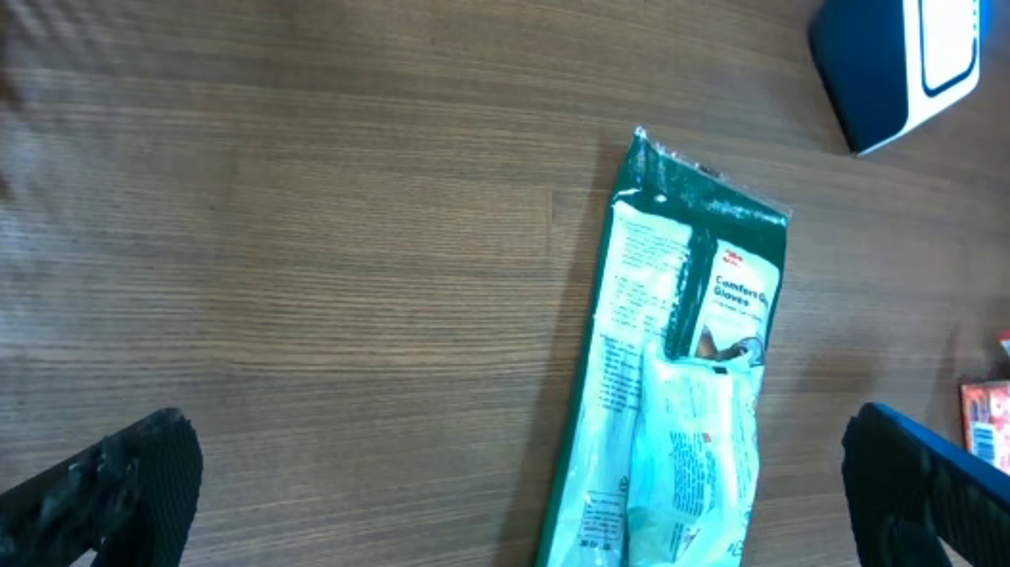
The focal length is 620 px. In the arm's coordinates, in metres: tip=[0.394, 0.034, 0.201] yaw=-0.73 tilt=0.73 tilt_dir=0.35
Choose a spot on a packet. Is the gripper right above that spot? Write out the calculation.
Packet: pixel (694, 232)
Where the gripper would land: (342, 369)
Gap right in the picture ≈ 0.197 m
Gap up in the picture ≈ 0.077 m
Picture right, in the arm's axes = (cos(yaw), sin(yaw)) = (cos(-0.73), sin(-0.73)) = (0.745, -0.667)
Picture up, in the arm's axes = (-sin(yaw), cos(yaw)) = (0.667, 0.745)
Move = gap right × picture right + gap up × picture up = 0.197 × (0.745, -0.667) + 0.077 × (0.667, 0.745) = (0.198, -0.074) m
Target = tip + move = (0.394, 0.034) + (0.198, -0.074) = (0.592, -0.040) m
Distance to move = √(0.198² + (-0.074)²) = 0.211 m
Lined up (within 0.02 m)? 0.211 ≥ 0.02, so no
